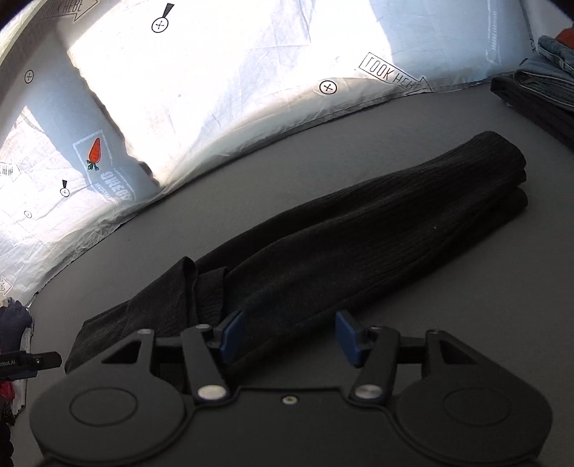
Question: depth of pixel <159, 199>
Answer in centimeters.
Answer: ~47.2 cm.

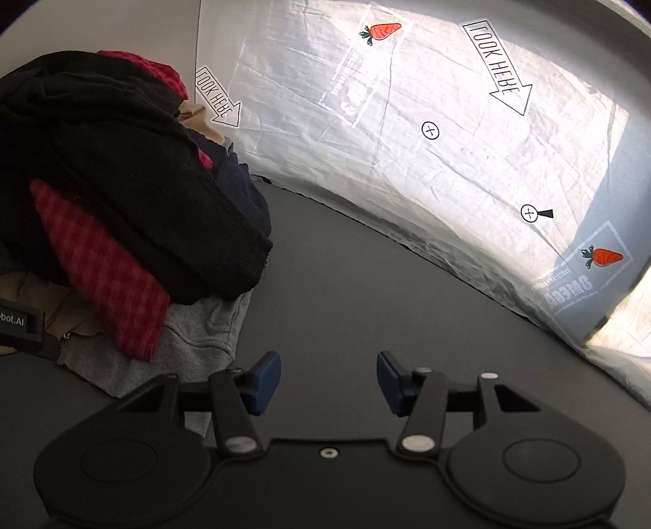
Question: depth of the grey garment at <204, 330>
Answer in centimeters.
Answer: ~27.0 cm.

